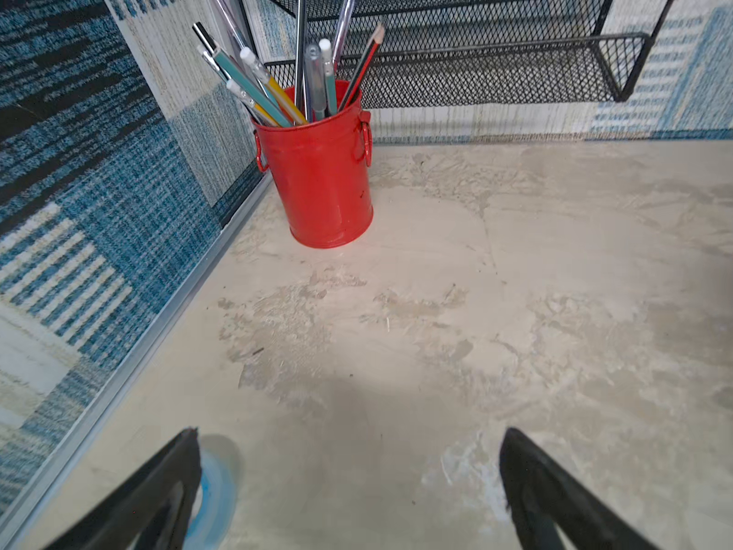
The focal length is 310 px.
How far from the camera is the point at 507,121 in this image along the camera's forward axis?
405 mm

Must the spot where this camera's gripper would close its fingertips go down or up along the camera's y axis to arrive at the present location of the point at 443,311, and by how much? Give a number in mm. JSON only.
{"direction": "up", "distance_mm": 22}

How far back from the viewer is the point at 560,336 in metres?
0.218

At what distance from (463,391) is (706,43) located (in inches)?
16.57

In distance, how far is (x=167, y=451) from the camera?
76 millimetres

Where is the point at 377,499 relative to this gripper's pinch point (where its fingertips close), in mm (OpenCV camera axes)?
(10, 66, 74)

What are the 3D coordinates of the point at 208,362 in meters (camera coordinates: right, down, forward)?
(-0.124, 0.064, 0.237)

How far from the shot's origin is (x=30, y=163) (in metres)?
0.221

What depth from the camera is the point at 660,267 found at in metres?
0.245

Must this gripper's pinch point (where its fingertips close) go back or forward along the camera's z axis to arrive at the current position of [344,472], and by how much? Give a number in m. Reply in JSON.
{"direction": "forward", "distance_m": 0.083}

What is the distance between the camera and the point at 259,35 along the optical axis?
1.233ft

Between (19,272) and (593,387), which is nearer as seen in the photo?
(593,387)

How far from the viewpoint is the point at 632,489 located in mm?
163

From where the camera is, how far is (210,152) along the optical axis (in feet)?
1.288

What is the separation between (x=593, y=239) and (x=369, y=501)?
0.847 feet

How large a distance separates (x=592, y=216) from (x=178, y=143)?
436 millimetres

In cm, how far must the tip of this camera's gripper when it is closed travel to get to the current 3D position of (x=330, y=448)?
10.6

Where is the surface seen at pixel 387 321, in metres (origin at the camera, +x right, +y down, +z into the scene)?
(0.015, 0.033, 0.241)

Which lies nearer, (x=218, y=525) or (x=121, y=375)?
(x=218, y=525)

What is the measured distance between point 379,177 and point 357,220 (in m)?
0.099

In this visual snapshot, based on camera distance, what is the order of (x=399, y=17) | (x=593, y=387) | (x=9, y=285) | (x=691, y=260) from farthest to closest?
(x=399, y=17) > (x=691, y=260) > (x=9, y=285) > (x=593, y=387)

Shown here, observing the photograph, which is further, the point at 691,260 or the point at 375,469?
the point at 691,260

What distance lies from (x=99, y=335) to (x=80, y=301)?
37 millimetres

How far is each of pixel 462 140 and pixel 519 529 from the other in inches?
15.48

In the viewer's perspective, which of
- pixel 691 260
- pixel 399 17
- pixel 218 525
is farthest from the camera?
pixel 399 17

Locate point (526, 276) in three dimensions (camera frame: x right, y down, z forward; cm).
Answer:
(12.7, 0.1, 25.3)

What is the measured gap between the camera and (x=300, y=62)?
0.853 ft
